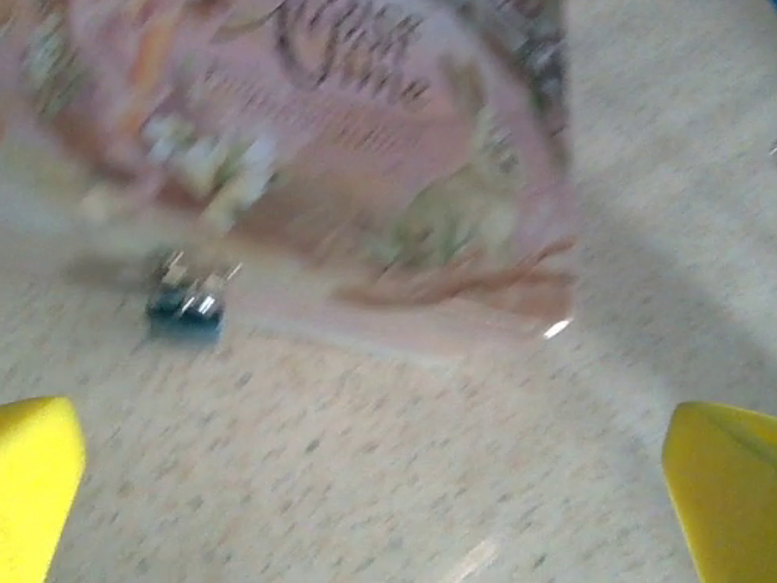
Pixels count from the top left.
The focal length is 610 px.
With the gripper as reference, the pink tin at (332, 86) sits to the left.
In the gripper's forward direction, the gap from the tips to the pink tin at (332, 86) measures 13 centimeters.
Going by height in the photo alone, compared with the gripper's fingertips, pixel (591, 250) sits higher.
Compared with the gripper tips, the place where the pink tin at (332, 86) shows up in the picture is higher.
